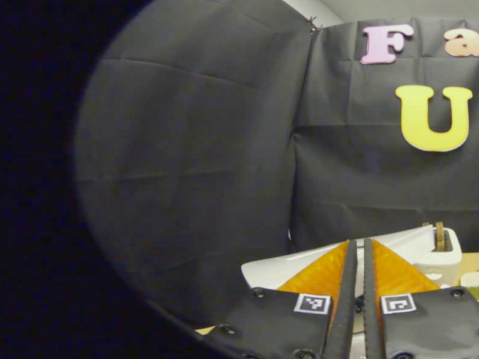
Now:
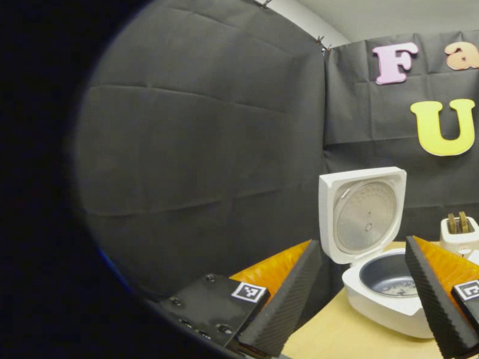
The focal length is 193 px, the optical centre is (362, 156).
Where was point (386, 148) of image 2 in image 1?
[363, 136]
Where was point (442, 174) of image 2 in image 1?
[426, 173]
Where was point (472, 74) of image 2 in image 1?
[473, 62]
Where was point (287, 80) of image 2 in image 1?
[264, 54]
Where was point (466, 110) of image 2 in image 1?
[461, 100]
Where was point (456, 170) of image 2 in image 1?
[443, 170]
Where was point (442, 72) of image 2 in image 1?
[438, 57]
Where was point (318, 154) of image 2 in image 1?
[285, 136]
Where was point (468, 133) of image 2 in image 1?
[462, 126]
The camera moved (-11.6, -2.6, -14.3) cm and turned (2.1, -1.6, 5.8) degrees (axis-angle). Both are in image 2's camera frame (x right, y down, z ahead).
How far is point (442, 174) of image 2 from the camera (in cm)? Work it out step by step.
Match in image 1: (426, 173)
Lens distortion: too large to triangulate
Depth ≈ 92.9 cm
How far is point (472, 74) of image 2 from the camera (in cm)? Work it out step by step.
Match in image 1: (473, 62)
Lens distortion: too large to triangulate
Depth ≈ 90.6 cm
